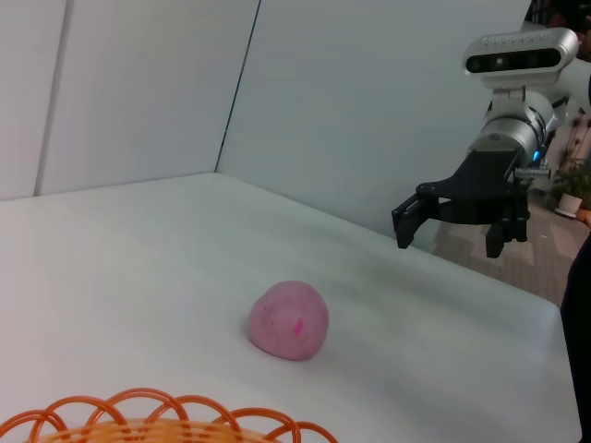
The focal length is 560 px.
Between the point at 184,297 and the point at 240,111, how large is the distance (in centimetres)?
54.1

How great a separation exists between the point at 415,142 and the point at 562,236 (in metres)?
4.525

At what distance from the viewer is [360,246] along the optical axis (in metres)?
0.824

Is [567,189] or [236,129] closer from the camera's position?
[236,129]

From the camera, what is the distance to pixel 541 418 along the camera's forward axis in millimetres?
492

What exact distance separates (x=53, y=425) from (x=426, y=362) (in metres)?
0.343

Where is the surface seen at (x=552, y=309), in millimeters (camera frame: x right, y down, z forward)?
(368, 120, 794)

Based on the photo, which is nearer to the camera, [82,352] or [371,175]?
[82,352]

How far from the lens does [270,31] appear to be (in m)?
0.940

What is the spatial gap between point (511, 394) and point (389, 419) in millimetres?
159

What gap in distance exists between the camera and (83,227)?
601 mm

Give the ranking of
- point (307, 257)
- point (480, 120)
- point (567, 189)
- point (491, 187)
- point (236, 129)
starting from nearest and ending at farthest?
point (491, 187) → point (307, 257) → point (480, 120) → point (236, 129) → point (567, 189)

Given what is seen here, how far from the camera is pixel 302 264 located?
68.3 cm

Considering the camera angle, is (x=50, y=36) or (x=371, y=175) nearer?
(x=50, y=36)

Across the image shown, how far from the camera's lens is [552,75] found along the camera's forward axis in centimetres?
50.2

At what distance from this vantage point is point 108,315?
450 millimetres

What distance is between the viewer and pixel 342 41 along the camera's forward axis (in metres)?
0.899

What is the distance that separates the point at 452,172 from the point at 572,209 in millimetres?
5775

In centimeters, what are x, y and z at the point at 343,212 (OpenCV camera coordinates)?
(9.3, -1.9, 95.3)

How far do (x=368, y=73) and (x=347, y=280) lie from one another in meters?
0.380

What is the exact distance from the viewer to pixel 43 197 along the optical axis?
2.138 feet

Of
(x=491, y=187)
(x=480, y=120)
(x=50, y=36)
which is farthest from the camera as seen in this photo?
(x=480, y=120)

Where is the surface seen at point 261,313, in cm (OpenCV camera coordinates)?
(-2.2, 7.2, 44.9)
